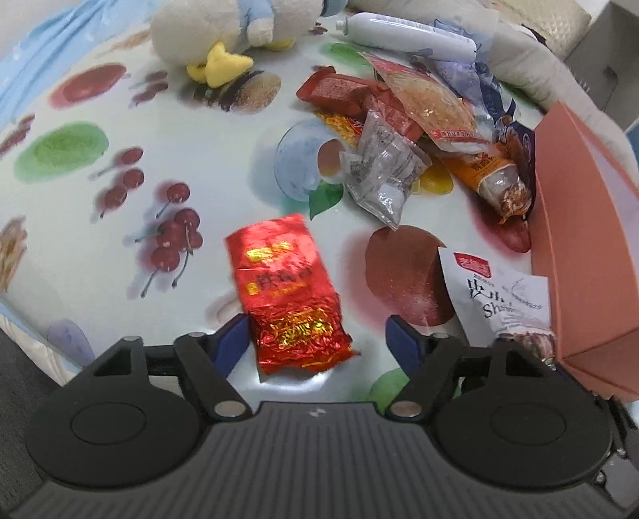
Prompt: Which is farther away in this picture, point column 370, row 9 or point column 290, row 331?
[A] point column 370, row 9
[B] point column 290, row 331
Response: [A]

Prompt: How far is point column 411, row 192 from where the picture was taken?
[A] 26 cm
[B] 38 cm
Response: [A]

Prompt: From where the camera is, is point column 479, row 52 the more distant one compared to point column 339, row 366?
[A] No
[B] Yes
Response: [B]

